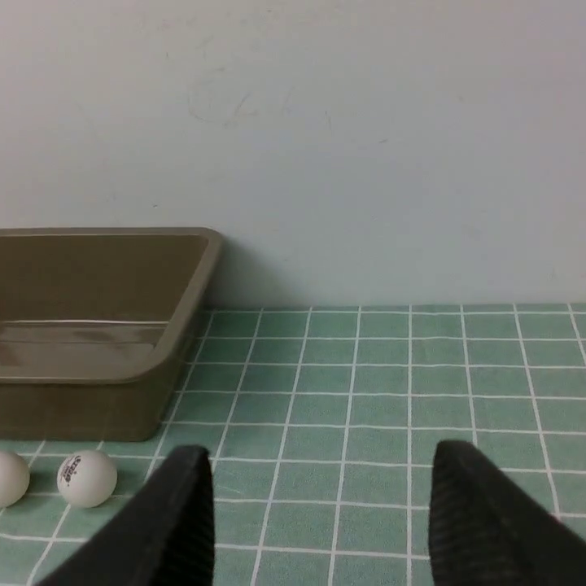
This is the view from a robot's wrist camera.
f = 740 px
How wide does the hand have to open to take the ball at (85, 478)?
around 0.040 m
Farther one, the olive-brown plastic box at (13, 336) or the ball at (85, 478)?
the olive-brown plastic box
